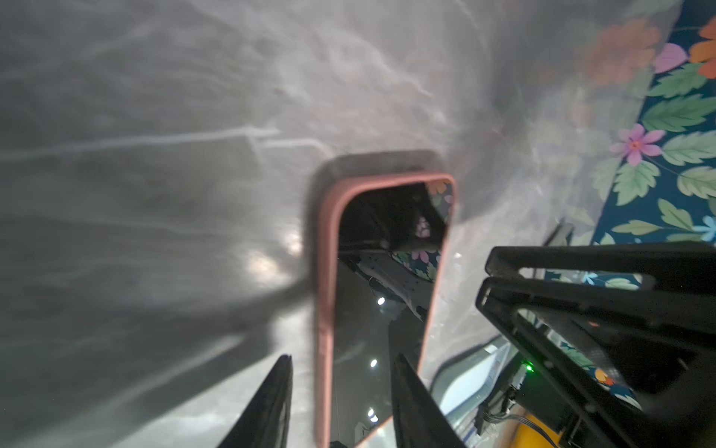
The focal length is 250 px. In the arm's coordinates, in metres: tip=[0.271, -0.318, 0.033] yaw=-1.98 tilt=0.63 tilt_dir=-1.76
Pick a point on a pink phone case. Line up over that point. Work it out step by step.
Pink phone case: pixel (324, 311)
Going straight down, the gripper lands at: (318, 342)
Gap right in the image: about 0.003 m
Gap up in the image: about 0.015 m
Image right, in the arm's axes = (cos(yaw), sin(yaw)) = (cos(-1.98), sin(-1.98)) = (-0.398, -0.917)
Image up, in the arm's axes = (-sin(yaw), cos(yaw)) = (0.917, -0.398)
Move = gap right * image right + gap up * image up = 0.003 * (-0.398, -0.917) + 0.015 * (0.917, -0.398) = (0.013, -0.009) m
New position = tip + move = (0.271, -0.318) + (0.013, -0.009) = (0.284, -0.327) m
Length of the move = sqrt(0.013^2 + (-0.009)^2) = 0.016 m
Lined up before moving (within 0.02 m)? 0.016 < 0.02, so yes
